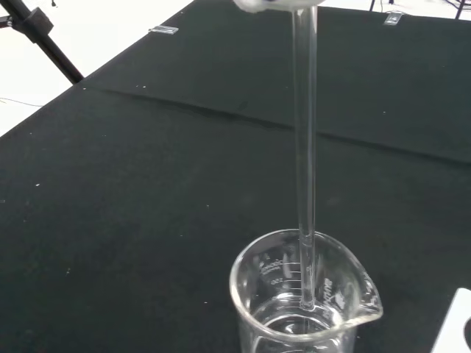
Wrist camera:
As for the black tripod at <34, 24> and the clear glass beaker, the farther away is the black tripod.
